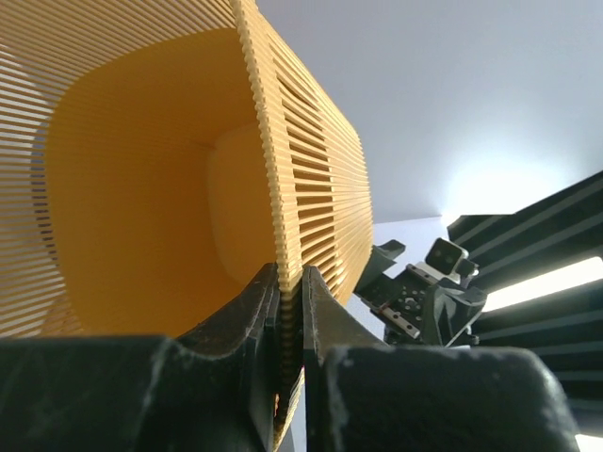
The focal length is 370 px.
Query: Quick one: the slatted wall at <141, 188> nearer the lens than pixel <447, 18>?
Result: yep
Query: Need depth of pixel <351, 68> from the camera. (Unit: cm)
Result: 54.9 centimetres
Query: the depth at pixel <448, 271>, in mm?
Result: 480 millimetres
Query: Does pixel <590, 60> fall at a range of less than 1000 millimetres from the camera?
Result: yep
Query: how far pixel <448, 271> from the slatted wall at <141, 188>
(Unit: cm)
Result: 39.1 centimetres
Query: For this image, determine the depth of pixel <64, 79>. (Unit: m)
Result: 0.183 metres
